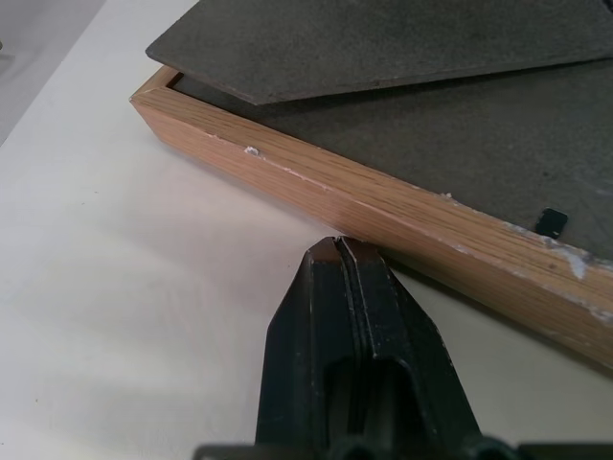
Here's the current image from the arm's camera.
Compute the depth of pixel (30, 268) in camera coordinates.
About 11.4 cm.

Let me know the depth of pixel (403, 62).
About 9.3 cm.

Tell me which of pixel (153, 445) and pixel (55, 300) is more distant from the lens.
Pixel (55, 300).

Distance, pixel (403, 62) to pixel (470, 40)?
About 1.8 cm.

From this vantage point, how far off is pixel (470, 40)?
About 9.4 cm.

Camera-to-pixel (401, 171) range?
About 8.7 cm.

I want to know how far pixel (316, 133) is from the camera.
About 9.4 cm.

